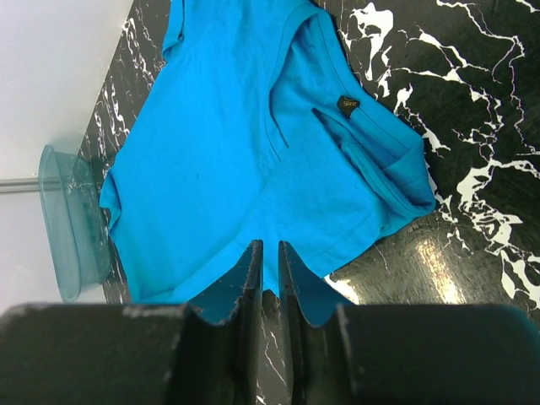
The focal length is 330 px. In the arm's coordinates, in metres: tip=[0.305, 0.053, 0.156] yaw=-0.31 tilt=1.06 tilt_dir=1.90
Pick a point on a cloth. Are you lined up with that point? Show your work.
Cloth: at (242, 151)
Going straight down, the gripper lands at: (400, 220)
Offset right in the picture ~ -0.188 m
Offset up in the picture ~ 0.058 m
Picture right, in the arm's axes = (cos(yaw), sin(yaw)) = (cos(-0.31), sin(-0.31)) = (0.952, -0.305)
Picture up, in the arm's axes = (-sin(yaw), cos(yaw)) = (0.305, 0.952)
Move = offset right * picture right + offset up * picture up = -0.188 * (0.952, -0.305) + 0.058 * (0.305, 0.952) = (-0.161, 0.113) m
Target = tip + move = (0.305, 0.053) + (-0.161, 0.113) = (0.144, 0.166) m
Length of the move = sqrt((-0.161)**2 + 0.113**2) = 0.197 m
Lined up (within 0.02 m)? 0.197 >= 0.02, so no
